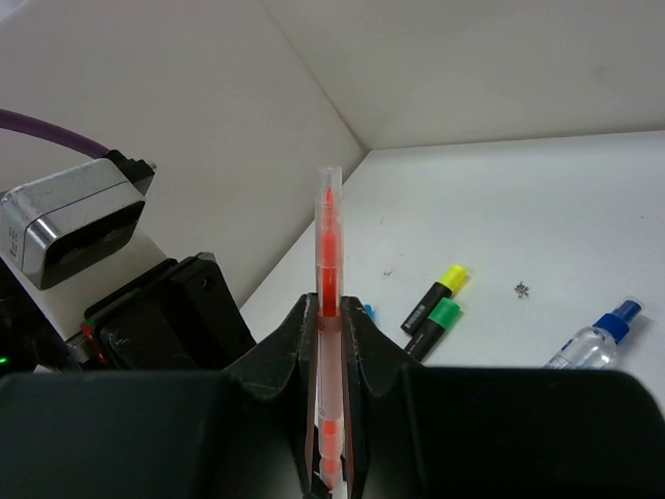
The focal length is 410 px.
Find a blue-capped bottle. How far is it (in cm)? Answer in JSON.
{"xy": [592, 347], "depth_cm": 33.8}
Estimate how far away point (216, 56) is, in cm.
71.5
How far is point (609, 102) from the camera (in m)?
0.505
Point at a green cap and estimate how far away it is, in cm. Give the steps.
Position in the image: (444, 314)
Endpoints: (437, 323), (453, 302)
Span in the image = sqrt((453 - 437)^2 + (323 - 302)^2) = 26 px
True span ≈ 3.0 cm
Depth = focal length * true span / span in the image = 410 * 3.0 / 26 = 47.3 cm
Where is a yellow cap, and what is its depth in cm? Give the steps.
Position in the image: (451, 280)
Endpoints: (446, 286), (461, 266)
Span in the image = sqrt((461 - 446)^2 + (286 - 266)^2) = 25 px
True span ≈ 3.1 cm
Depth = focal length * true span / span in the image = 410 * 3.1 / 25 = 50.8 cm
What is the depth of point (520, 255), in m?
0.480
